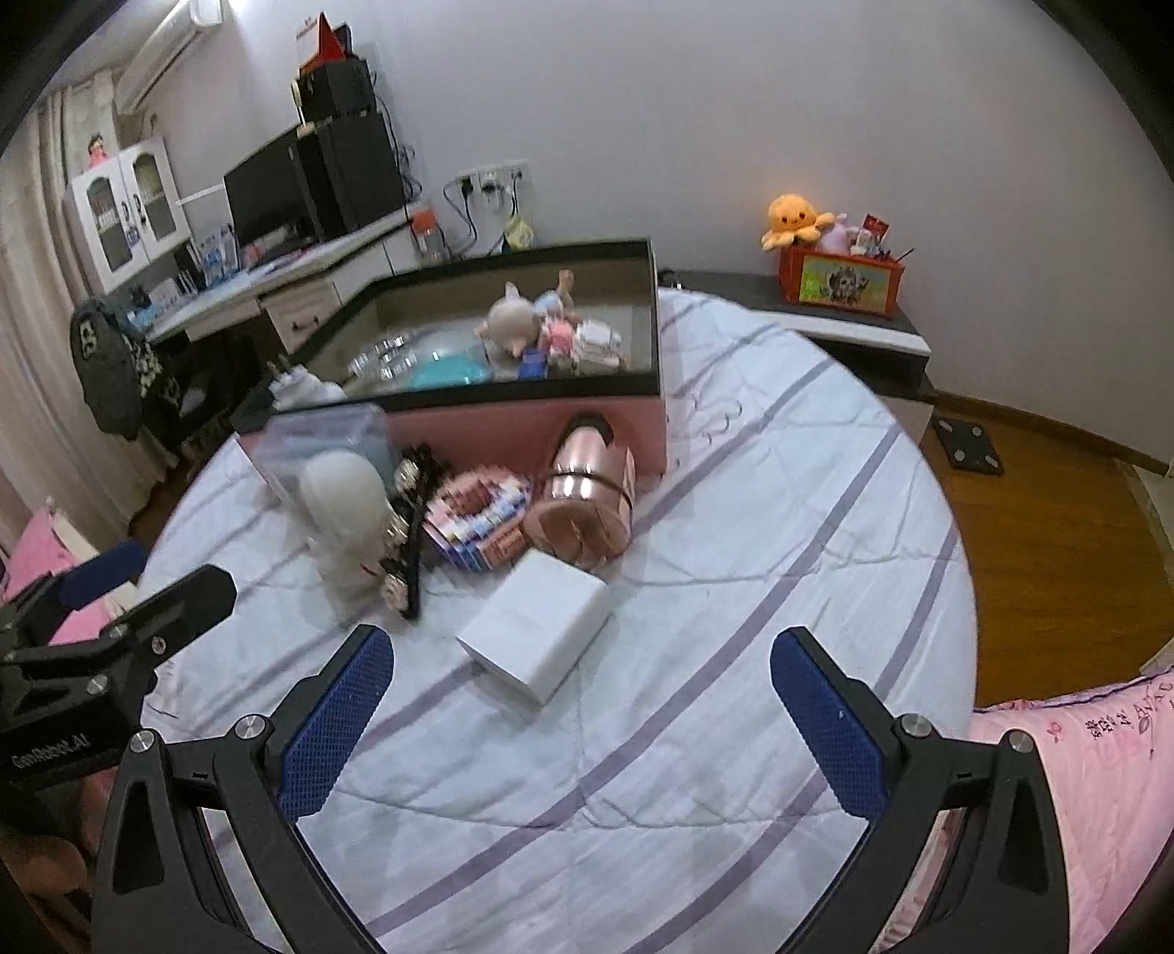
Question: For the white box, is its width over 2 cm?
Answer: Yes.

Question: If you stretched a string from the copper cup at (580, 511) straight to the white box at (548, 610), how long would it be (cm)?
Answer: Approx. 4.1 cm.

